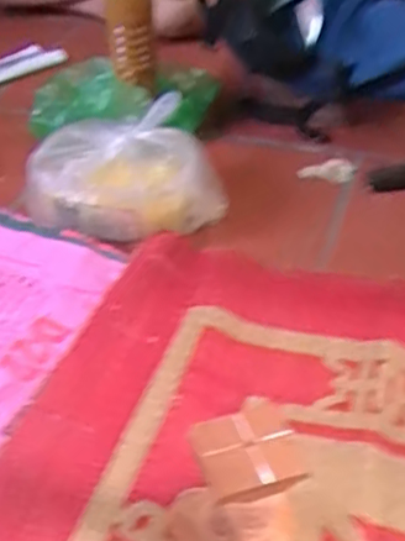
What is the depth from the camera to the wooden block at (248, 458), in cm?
56.7
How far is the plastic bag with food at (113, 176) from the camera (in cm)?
107.2
